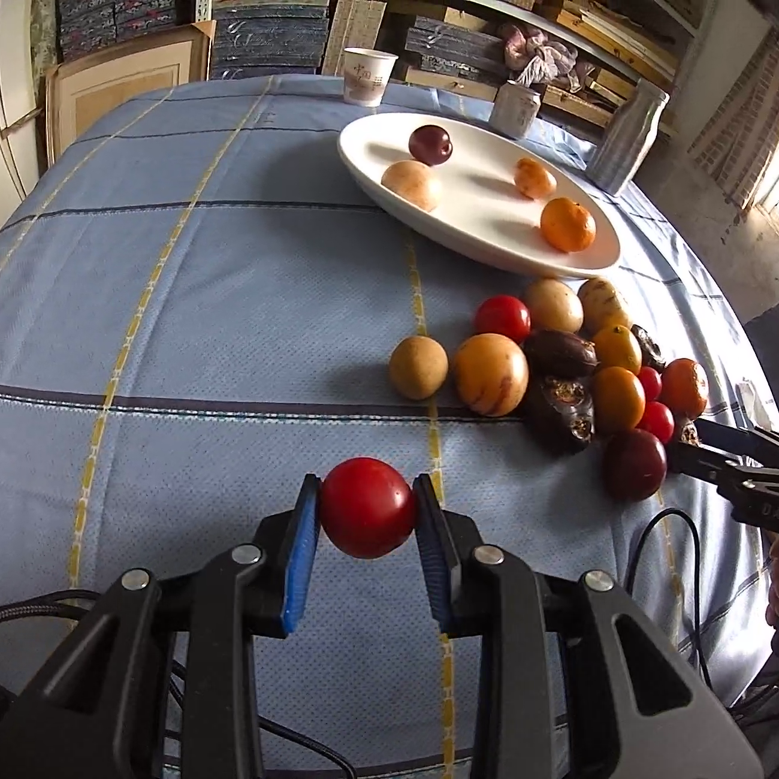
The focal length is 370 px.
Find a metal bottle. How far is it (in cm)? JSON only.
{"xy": [627, 144], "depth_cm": 33.6}
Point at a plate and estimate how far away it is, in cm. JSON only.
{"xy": [491, 204], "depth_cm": 27.2}
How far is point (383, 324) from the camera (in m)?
0.194
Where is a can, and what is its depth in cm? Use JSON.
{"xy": [516, 109], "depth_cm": 38.2}
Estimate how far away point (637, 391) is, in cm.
16.2
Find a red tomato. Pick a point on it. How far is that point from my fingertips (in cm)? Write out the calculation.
Where the fingertips would meet: at (365, 491), depth ≈ 13.1 cm
Red tomato: at (367, 516), depth ≈ 10.2 cm
Forward = object depth - fingertip depth = 10.2 - 13.1 = -2.9 cm
Right of the fingertips ≈ 0.1 cm
Down from the fingertips ≈ 0.0 cm
Straight-line distance = √(forward² + right² + down²) = √((-2.9)² + 0.1² + 0.0²) = 2.9 cm
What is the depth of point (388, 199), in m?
0.199
